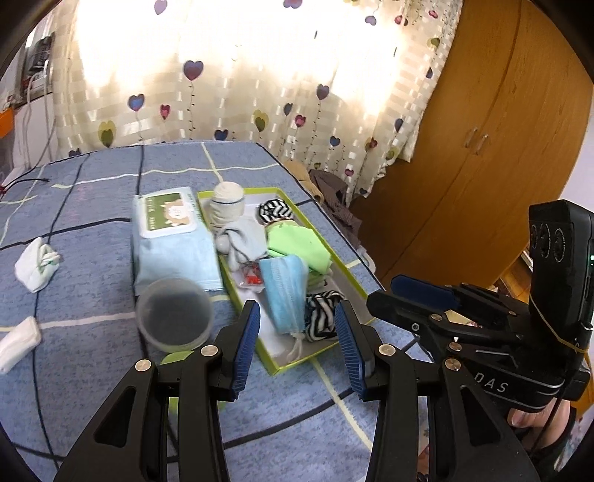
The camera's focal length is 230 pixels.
Query: Estimate how far from the lens the blue face mask at (284,293) is.
Result: approx. 236 millimetres
Query: How far back from the lens is the surface at (180,170)?
Result: approx. 416 millimetres
Query: How far away from the viewer does the folded light-blue towel at (175,263) sit?
Result: approx. 205 millimetres
Query: How far is the cream rolled sock at (227,202) from where the picture was taken?
Result: approx. 276 millimetres
Query: Please report the distance between the lens and the green-rimmed tray at (344,280).
Result: approx. 311 millimetres
Query: What's the range from the camera to the heart-print curtain at (260,74)?
Result: approx. 526 millimetres
Query: quick check: the grey sock at (243,237) or the wipes pack at (167,215) closer to cam?
Result: the wipes pack
